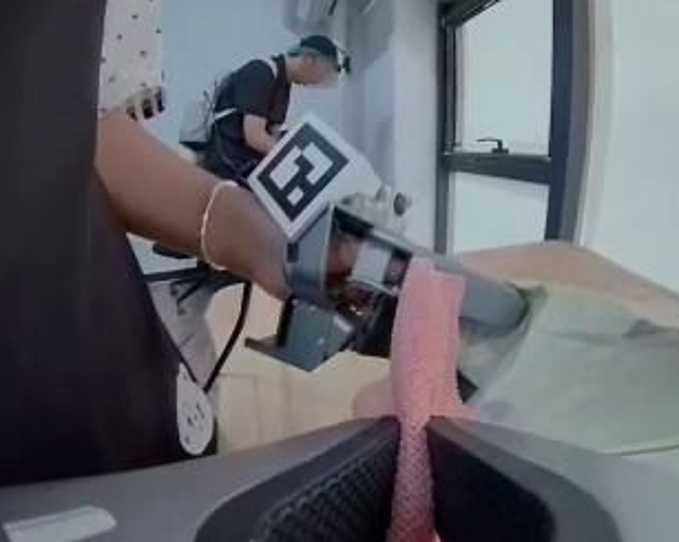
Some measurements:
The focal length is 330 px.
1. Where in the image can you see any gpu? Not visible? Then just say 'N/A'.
N/A
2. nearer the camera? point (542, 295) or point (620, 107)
Point (542, 295)
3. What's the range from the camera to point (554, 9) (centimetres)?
78.0 cm
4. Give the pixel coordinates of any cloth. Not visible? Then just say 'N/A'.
(414, 452)
